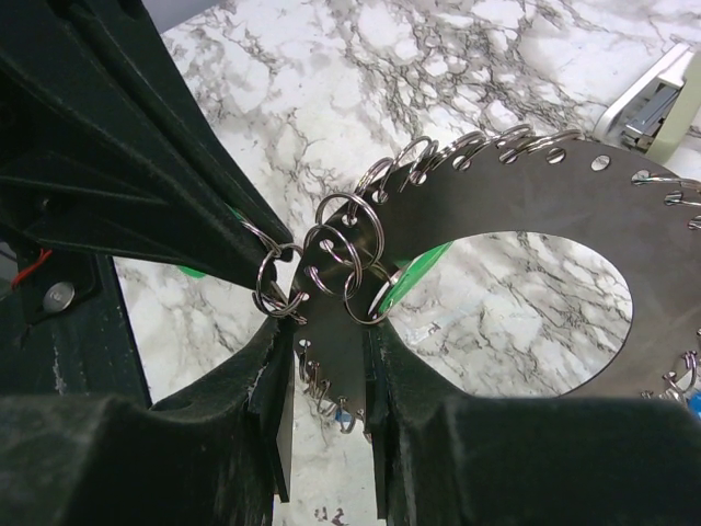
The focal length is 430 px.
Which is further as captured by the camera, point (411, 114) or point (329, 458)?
point (411, 114)

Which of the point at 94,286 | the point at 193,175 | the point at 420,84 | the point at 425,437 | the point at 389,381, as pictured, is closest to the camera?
the point at 425,437

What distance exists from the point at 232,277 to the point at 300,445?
0.195 metres

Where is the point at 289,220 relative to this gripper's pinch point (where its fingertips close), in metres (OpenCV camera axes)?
(-0.050, -0.059, 0.223)

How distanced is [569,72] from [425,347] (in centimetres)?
28.6

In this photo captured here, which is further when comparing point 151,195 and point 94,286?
point 94,286

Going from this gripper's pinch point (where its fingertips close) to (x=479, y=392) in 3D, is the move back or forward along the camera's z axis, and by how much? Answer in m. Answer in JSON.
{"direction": "forward", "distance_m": 0.130}

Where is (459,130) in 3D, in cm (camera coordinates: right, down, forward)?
(9.3, -12.0, 37.9)

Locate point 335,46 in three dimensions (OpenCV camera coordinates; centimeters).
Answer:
(-2.0, -23.9, 46.6)

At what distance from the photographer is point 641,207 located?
118 millimetres

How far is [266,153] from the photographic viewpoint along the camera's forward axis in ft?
1.356

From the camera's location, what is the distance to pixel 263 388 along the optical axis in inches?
3.28

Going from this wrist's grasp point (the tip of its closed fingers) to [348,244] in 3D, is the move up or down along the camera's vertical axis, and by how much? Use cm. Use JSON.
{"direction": "up", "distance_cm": 2.6}

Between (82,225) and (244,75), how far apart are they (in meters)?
0.398

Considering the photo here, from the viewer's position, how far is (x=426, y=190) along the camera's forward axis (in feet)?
0.403

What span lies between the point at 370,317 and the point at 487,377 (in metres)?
0.175

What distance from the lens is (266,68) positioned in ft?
1.549

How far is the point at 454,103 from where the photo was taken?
39.5 centimetres

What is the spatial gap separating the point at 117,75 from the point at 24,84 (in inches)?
0.85

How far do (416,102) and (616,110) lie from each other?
0.545 ft

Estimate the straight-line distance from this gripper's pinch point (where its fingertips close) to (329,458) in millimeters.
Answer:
168

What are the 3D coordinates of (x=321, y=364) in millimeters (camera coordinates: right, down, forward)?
(-11, 34, 147)

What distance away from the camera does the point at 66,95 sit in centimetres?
9.4

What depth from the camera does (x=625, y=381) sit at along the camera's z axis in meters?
0.151

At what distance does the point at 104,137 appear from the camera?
0.326 feet

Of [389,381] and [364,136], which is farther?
[364,136]

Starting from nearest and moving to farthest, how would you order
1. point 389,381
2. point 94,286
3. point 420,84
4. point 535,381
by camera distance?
point 389,381 < point 535,381 < point 94,286 < point 420,84
